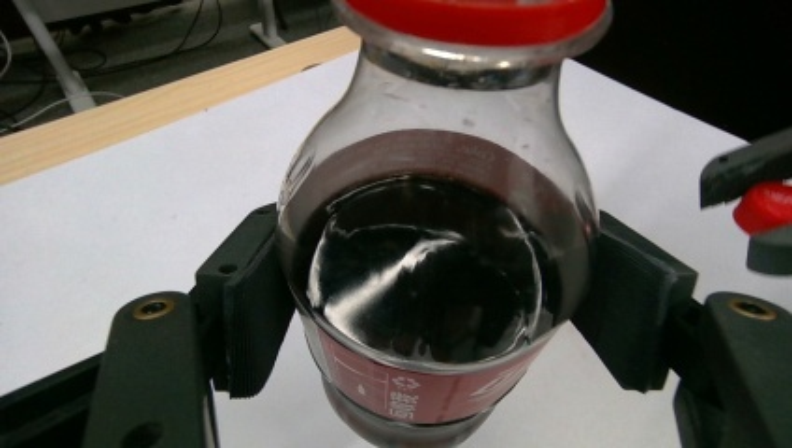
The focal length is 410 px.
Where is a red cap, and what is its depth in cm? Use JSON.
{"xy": [473, 23], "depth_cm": 4.8}
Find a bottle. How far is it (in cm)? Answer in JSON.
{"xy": [438, 219], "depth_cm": 6.7}
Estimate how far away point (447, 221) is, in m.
0.067
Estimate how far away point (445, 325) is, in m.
0.068
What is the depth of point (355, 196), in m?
0.070
